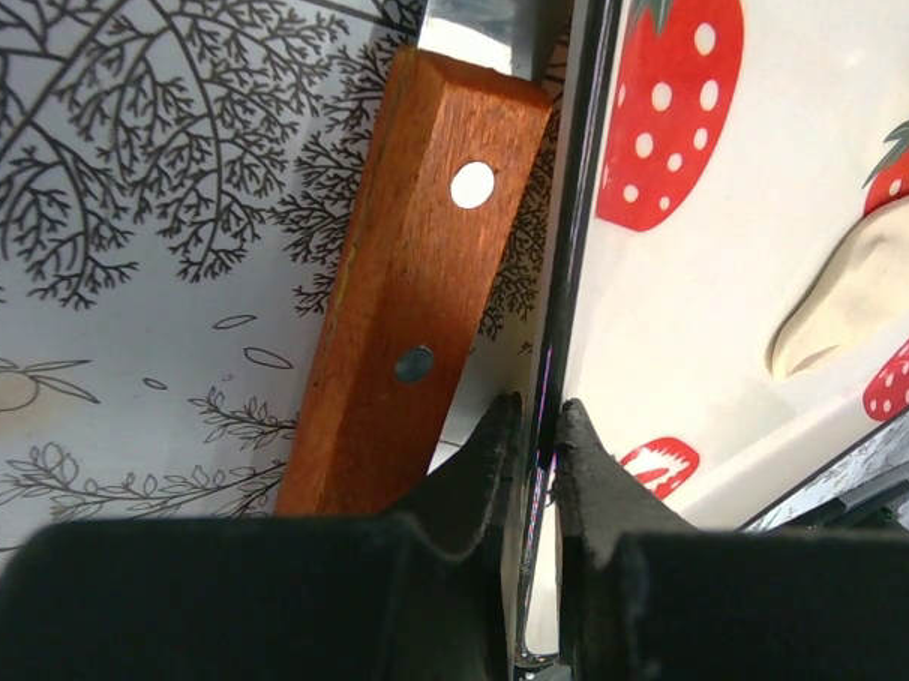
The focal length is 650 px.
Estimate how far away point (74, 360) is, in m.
0.085
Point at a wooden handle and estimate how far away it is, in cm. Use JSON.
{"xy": [464, 114], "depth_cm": 8.4}
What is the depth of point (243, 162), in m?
0.084
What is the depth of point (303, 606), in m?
0.031
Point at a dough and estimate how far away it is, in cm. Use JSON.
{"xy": [893, 264], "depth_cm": 23.2}
